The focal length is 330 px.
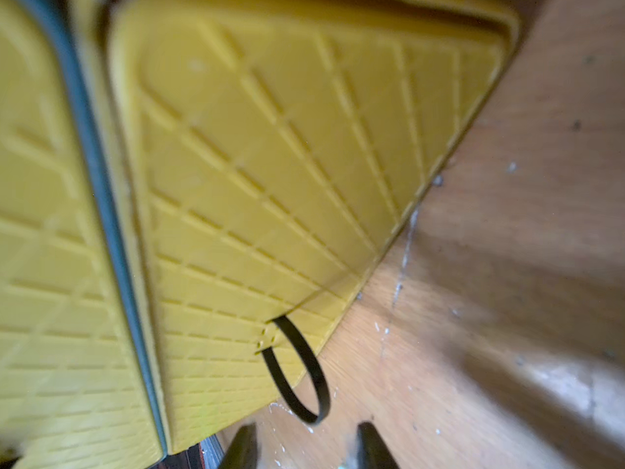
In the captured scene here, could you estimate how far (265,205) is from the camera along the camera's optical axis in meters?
0.062

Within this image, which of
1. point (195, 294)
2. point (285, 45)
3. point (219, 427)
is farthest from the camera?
point (219, 427)

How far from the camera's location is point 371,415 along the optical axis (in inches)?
5.39

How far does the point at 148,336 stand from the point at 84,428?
0.044m

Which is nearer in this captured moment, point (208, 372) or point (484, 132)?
point (484, 132)

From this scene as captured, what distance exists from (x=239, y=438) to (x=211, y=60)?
86 mm

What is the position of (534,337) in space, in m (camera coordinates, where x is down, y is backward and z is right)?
(0.022, -0.077, 0.050)

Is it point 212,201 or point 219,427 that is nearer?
point 212,201

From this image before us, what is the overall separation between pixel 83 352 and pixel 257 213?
0.046 meters

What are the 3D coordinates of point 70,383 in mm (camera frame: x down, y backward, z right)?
(32, -70, -55)

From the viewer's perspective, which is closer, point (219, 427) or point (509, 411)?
point (509, 411)

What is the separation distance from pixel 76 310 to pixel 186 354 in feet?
0.113

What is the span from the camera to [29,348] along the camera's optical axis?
58mm

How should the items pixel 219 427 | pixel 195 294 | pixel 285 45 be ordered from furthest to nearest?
1. pixel 219 427
2. pixel 195 294
3. pixel 285 45

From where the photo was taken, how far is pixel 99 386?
0.254 feet

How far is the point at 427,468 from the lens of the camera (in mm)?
115

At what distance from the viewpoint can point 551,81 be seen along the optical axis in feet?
0.217

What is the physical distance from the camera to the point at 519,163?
7.3 cm

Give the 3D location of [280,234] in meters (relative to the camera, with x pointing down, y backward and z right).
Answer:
(0.000, -0.071, -0.007)

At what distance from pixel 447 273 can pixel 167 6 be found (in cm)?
8.4

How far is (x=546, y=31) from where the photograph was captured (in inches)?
2.57

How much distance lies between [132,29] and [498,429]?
4.40 inches

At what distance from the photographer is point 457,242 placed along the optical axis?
88 millimetres
